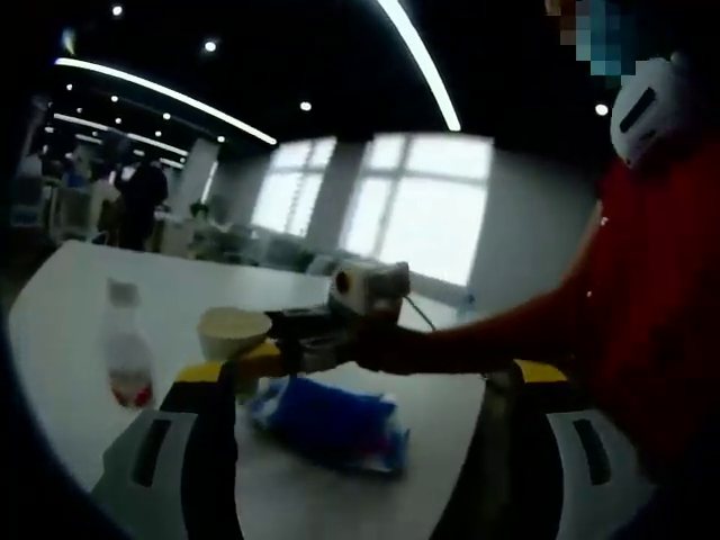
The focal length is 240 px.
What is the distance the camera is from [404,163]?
2.853 meters

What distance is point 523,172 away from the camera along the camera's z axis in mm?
2057

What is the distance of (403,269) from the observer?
0.244 m

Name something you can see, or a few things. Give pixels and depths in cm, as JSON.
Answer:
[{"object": "blue packet", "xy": [332, 422], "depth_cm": 23.1}]

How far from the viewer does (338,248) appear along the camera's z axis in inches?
126.07

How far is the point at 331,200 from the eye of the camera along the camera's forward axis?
132.87 inches

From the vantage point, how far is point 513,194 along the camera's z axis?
83.45 inches

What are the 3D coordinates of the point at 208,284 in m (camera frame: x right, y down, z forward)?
(-0.545, 0.068, 0.676)

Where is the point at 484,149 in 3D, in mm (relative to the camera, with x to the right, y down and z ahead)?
(1333, -1334, 2313)

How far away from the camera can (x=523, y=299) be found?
1980 mm

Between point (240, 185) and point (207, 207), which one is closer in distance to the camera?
point (207, 207)

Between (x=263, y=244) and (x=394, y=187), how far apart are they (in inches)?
69.76

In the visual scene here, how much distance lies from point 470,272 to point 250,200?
4440mm

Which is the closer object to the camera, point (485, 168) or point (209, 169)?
point (485, 168)

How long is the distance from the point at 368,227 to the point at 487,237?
4.816 feet

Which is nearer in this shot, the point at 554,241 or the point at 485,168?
the point at 554,241

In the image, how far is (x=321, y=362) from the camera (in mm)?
195

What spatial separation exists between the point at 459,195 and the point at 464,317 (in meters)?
1.503
